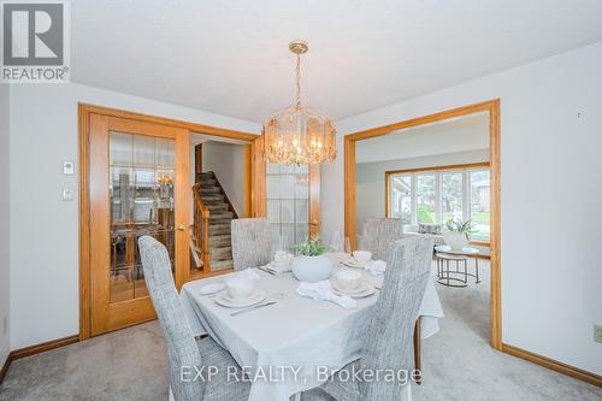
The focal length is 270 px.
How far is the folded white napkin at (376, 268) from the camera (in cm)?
190.4
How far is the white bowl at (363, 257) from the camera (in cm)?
211.7
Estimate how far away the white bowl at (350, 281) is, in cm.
147.2
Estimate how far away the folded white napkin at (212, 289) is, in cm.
154.7
